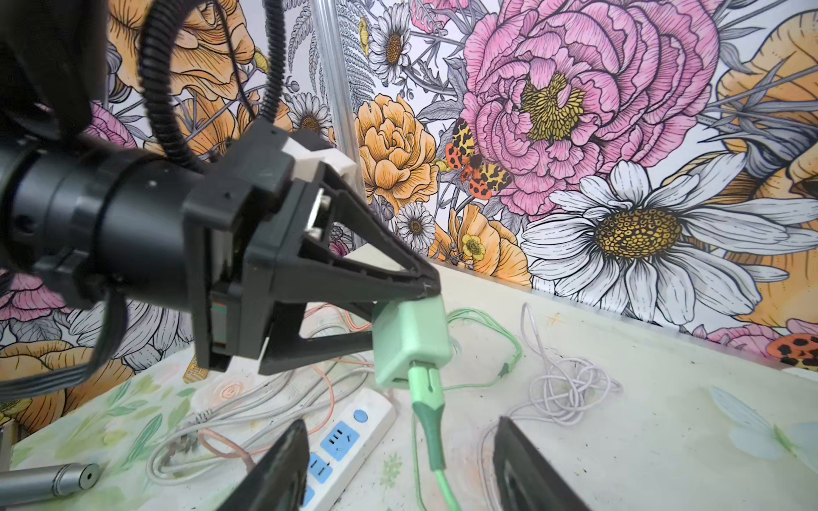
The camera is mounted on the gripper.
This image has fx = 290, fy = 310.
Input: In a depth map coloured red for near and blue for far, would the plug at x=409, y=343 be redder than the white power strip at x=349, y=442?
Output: Yes.
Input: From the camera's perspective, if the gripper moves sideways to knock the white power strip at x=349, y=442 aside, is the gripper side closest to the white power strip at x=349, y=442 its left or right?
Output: Left.
